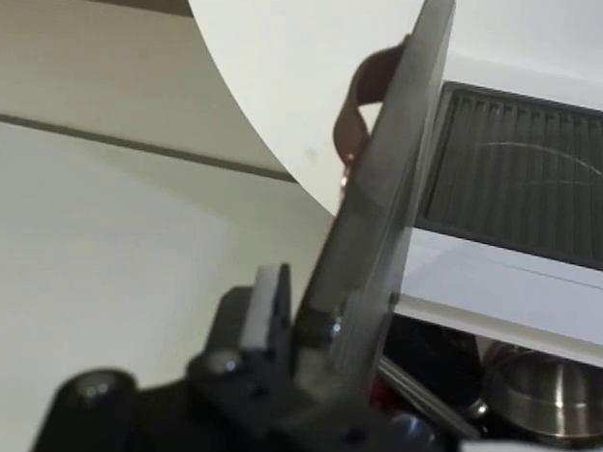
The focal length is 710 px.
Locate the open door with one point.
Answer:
(395, 142)

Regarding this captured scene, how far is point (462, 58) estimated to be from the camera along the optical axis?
2.107 feet

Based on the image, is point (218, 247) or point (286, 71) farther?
point (218, 247)

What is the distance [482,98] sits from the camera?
1.959 ft

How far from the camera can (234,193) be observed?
106.8 centimetres

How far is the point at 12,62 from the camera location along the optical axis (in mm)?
1366

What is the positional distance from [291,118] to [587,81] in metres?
0.30

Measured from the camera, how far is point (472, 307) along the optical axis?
396 mm

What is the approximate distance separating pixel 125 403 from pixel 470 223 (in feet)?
1.26

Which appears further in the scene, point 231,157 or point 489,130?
point 231,157

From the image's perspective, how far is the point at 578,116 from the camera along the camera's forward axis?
1.910ft

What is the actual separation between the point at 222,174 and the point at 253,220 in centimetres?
11.8

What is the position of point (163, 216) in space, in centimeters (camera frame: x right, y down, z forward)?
(-19.6, -1.4, 102.8)

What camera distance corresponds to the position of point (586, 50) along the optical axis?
60.4cm

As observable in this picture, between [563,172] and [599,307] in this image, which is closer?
[599,307]

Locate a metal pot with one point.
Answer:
[566,395]

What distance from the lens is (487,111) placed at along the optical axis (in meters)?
0.58

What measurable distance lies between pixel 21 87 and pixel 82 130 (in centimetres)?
19.2

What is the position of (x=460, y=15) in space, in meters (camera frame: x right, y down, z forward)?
(0.142, -0.189, 0.624)
